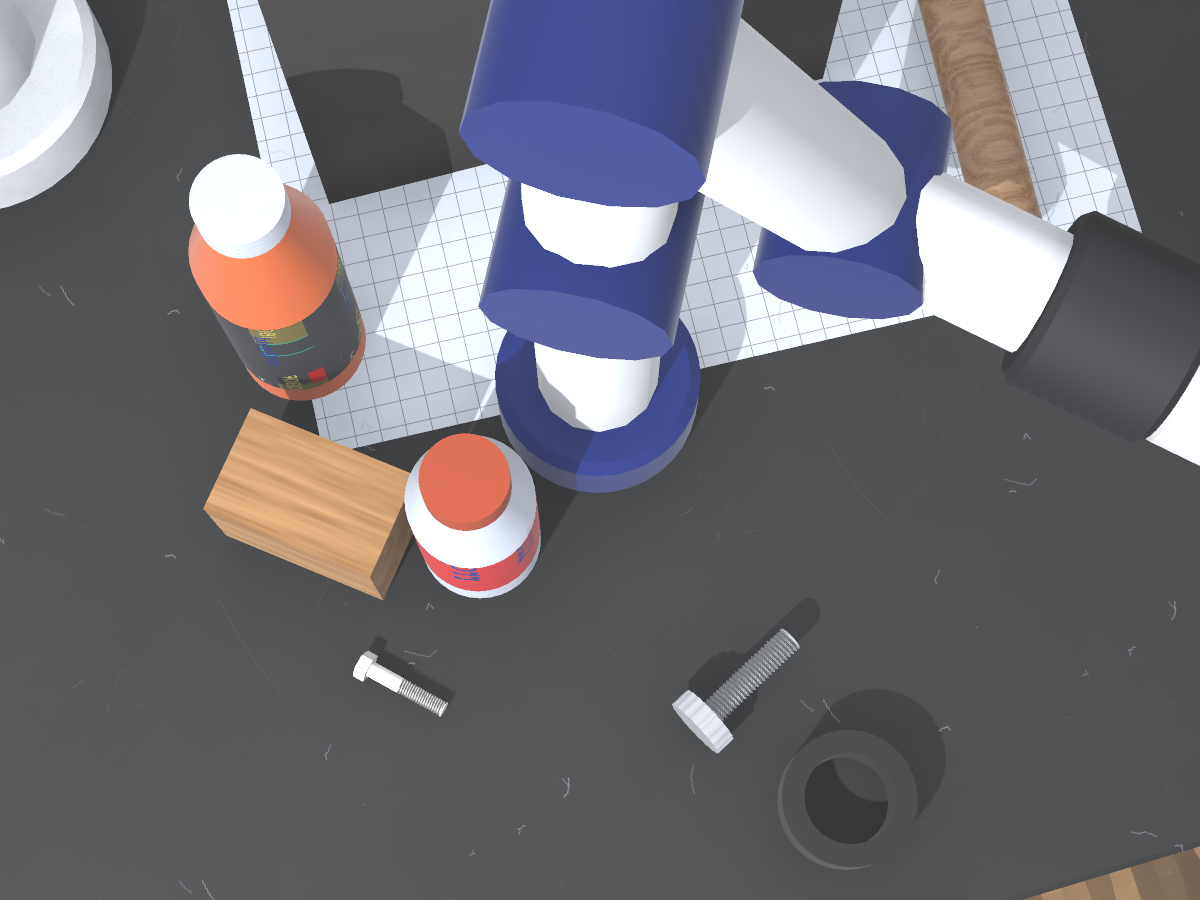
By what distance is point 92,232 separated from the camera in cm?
80.1

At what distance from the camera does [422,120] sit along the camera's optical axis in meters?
0.75

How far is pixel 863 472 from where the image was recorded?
0.78 m

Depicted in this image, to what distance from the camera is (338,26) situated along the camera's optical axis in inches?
26.16

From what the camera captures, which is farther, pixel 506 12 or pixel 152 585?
pixel 152 585

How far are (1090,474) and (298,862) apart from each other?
326 mm

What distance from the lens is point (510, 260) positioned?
57.9cm

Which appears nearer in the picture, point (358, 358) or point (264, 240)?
point (264, 240)

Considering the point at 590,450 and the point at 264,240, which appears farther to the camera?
the point at 590,450

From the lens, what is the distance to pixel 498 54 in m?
0.46

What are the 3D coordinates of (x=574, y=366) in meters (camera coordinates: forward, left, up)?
(0.670, 0.008, 0.027)

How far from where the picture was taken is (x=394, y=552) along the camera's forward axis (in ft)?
2.46

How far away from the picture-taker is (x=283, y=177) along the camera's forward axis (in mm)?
806

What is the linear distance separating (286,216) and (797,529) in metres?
0.23

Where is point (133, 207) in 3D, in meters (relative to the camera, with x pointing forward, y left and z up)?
(0.803, 0.181, 0.094)

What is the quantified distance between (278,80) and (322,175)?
0.208 ft

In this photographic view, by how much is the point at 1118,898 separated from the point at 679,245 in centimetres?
94.8

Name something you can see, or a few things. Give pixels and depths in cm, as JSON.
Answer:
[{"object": "block", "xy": [313, 503], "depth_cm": 72.7}, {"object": "bolt", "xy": [732, 692], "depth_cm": 74.2}]
